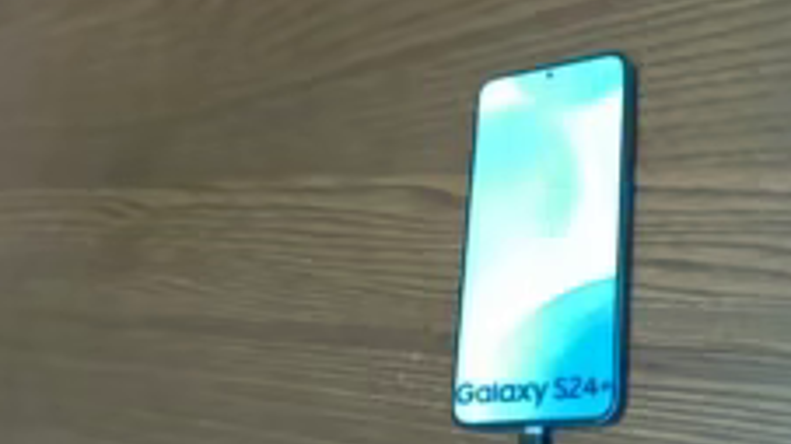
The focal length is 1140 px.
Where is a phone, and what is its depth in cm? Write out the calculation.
Pixel: (554, 113)
Opposite edges: (538, 423), (548, 66)
Size in pixels = sqrt((548 - 538)^2 + (423 - 66)^2) = 357 px
Real size ≈ 15.7 cm
Distance from the camera = focal length * real size / size in pixels = 1140 * 15.7 / 357 = 50.1 cm
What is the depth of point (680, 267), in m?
0.445
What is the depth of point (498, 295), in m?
0.476
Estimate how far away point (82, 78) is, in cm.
68.3
